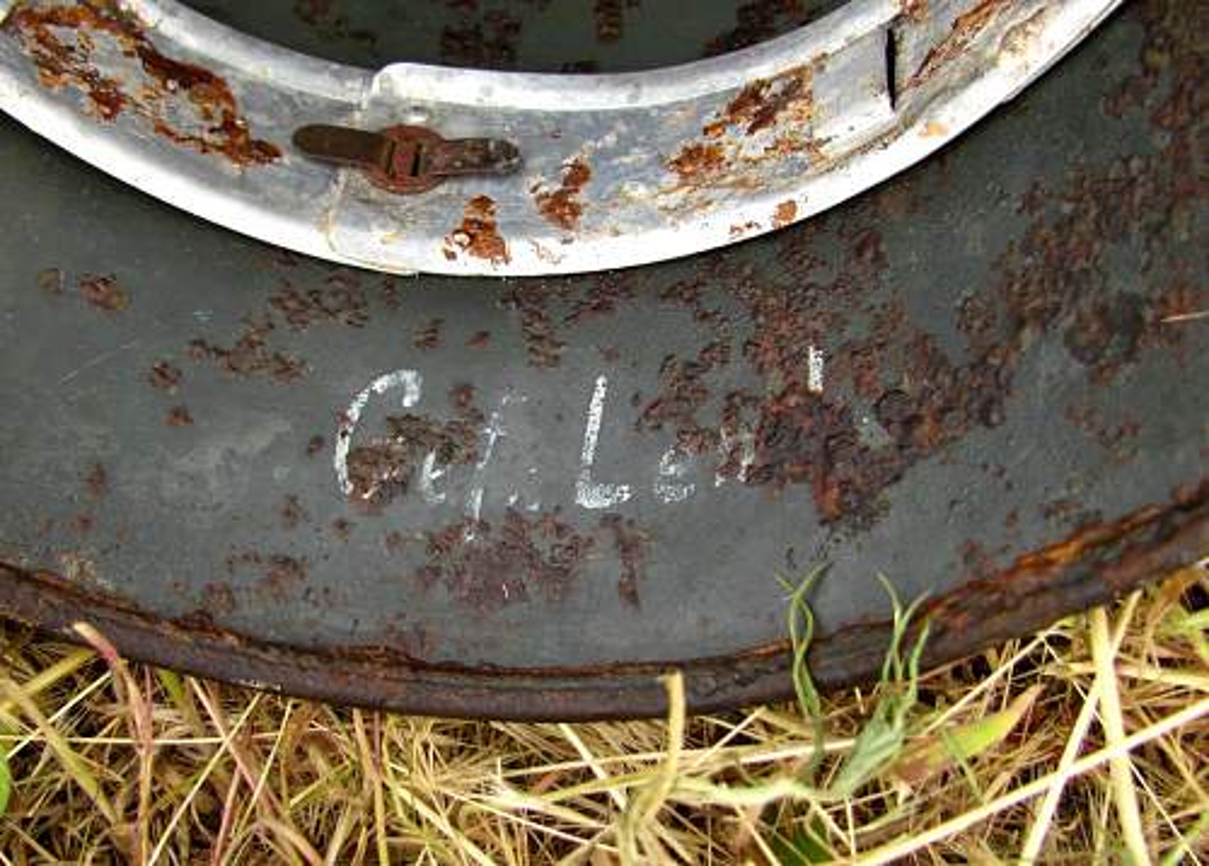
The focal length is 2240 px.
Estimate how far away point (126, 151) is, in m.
0.41
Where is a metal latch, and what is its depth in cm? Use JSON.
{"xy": [407, 156], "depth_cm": 41.1}
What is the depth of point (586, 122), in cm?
40.8
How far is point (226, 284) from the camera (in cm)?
41.8
